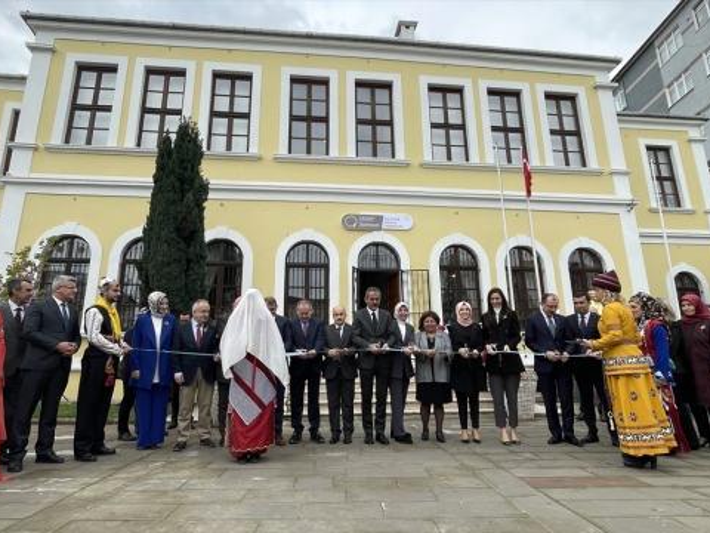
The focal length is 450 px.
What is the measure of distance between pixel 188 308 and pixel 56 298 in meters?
4.41

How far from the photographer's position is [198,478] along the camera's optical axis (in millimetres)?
4054

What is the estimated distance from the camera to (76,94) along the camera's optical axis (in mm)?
11662

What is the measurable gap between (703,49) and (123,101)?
26851 millimetres

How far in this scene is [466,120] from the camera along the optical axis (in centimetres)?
1323

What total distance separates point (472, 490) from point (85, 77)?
13513mm

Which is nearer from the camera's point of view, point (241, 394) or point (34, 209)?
point (241, 394)

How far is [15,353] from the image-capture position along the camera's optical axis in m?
4.71

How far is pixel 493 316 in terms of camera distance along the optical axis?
6472 millimetres

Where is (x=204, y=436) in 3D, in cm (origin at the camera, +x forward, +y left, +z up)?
(583, 198, -222)

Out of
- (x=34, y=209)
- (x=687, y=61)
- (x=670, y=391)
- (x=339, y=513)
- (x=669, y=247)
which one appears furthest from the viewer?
(x=687, y=61)

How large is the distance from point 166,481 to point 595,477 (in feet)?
12.8

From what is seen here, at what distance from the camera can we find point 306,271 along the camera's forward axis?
11.4 meters

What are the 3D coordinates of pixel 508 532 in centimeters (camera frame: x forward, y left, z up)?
(281, -92, -161)

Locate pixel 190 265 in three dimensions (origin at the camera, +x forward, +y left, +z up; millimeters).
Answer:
(9331, 3490, 19)

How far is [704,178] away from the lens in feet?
49.9

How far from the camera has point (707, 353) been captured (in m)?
6.04

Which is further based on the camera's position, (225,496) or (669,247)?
(669,247)

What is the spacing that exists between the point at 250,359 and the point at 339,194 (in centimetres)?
750

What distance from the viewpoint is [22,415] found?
175 inches

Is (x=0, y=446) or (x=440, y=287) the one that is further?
(x=440, y=287)

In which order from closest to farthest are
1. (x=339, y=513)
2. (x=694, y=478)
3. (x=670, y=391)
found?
(x=339, y=513)
(x=694, y=478)
(x=670, y=391)

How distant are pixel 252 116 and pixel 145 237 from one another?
186 inches
